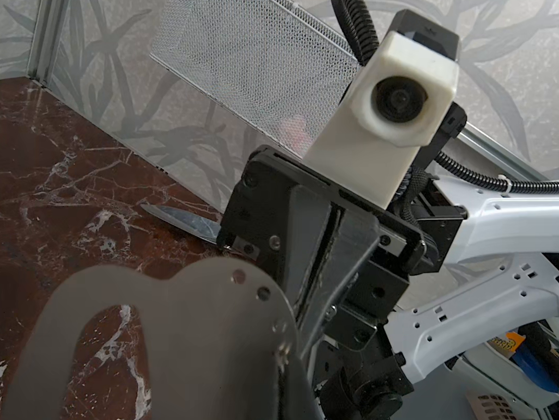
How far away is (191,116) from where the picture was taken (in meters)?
0.72

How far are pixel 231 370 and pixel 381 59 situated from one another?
0.362ft

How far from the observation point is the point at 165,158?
0.77 m

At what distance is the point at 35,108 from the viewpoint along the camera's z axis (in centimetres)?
63.1

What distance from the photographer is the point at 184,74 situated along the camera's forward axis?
58.9cm

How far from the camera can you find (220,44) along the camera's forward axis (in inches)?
22.96

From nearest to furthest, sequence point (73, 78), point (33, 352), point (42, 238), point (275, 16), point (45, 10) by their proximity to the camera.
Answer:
1. point (33, 352)
2. point (42, 238)
3. point (275, 16)
4. point (45, 10)
5. point (73, 78)

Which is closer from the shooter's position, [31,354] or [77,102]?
[31,354]

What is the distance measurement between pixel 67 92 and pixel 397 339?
0.79 m

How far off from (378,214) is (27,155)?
581 millimetres

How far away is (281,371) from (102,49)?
2.600ft

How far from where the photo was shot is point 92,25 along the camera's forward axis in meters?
0.69

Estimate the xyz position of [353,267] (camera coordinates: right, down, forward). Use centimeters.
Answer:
(3.1, 2.2, 14.8)

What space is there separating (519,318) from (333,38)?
17.55 inches

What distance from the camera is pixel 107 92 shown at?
2.431ft

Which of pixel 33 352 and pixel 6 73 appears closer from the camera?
pixel 33 352

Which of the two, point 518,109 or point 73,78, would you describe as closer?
point 518,109

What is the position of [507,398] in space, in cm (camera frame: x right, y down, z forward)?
(46.8, 35.8, 75.1)

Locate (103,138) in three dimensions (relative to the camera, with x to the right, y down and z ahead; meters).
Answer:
(-0.341, -0.132, 0.676)

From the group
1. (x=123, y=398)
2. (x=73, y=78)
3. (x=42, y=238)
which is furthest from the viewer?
(x=73, y=78)

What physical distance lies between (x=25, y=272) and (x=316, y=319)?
43.4cm

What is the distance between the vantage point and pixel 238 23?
1.888 ft

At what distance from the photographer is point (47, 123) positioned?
0.62m
